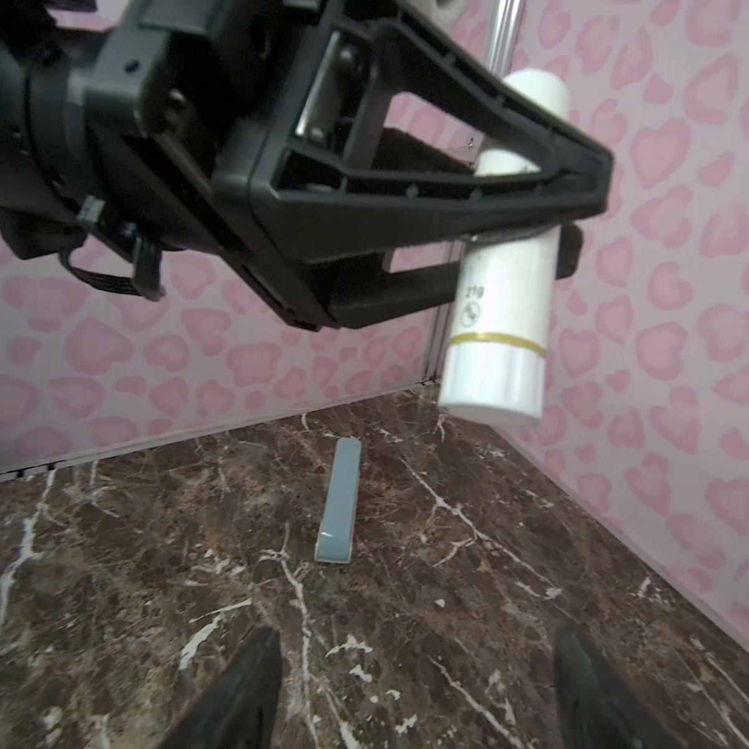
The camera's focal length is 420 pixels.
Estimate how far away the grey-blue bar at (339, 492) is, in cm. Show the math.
Real size ≈ 14.8 cm
Edges: (331, 563), (347, 437)
Size in the image = √((347 − 331)² + (563 − 437)²) = 127 px
Depth = focal length × real size / size in the image = 420 × 14.8 / 127 = 48.9 cm
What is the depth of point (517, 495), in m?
0.632
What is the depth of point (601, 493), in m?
0.652
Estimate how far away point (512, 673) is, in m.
0.417
